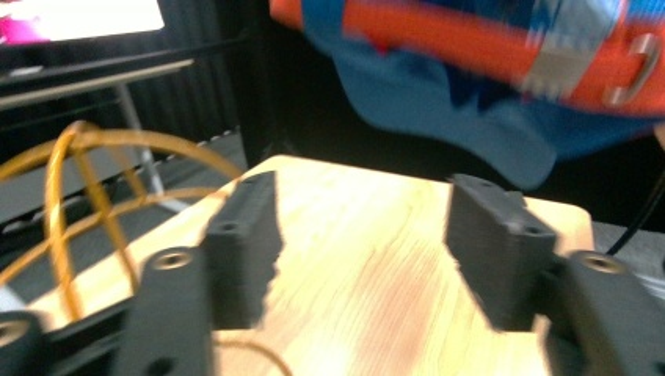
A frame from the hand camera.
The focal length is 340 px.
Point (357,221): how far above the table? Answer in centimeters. 0.0 centimetres
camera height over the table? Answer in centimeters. 29.7 centimetres
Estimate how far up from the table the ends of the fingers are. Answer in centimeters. 23.6 centimetres
